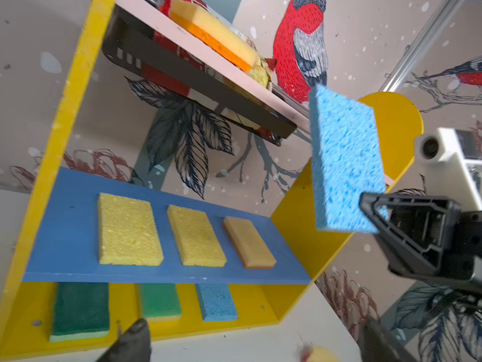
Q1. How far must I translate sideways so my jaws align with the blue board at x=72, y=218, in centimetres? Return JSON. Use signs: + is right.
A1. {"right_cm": -24.1}

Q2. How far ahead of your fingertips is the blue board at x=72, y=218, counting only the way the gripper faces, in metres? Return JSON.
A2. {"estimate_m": 0.218}

